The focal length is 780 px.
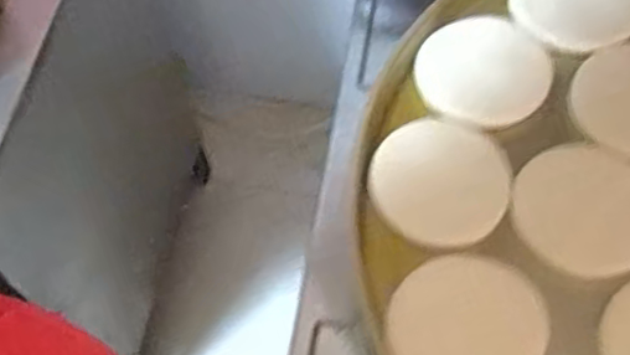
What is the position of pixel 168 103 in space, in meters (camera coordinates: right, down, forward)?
(-0.283, -0.141, 1.526)

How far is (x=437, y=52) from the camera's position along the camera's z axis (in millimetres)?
760

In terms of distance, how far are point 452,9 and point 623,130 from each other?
0.206 metres

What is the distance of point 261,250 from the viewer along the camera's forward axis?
60.90 inches

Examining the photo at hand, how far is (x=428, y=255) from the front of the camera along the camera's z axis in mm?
670

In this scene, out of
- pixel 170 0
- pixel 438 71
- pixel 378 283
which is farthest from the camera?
pixel 170 0

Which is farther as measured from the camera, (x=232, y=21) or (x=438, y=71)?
(x=232, y=21)

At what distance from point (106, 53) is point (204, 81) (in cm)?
18.4

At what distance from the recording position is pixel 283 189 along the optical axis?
5.048 ft

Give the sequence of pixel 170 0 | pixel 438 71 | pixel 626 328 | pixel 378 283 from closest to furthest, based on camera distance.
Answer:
pixel 626 328 < pixel 378 283 < pixel 438 71 < pixel 170 0

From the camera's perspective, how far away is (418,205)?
0.693 metres

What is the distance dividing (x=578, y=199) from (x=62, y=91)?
42.90 inches

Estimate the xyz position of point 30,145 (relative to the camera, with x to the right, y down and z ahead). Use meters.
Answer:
(-0.540, -0.059, 1.507)

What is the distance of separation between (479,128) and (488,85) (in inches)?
1.94

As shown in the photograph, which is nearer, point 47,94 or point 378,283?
point 378,283

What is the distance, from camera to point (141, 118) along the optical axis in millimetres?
1531

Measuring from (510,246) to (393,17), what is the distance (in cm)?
38.1

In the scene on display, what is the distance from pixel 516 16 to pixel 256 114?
81.3 cm

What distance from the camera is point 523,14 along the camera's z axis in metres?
0.775

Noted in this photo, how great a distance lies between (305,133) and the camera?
1523 mm

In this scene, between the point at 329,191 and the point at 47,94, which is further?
the point at 47,94

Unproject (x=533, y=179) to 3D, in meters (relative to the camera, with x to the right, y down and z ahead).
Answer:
(0.196, 0.002, 0.691)

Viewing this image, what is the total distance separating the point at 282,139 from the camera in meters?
1.530
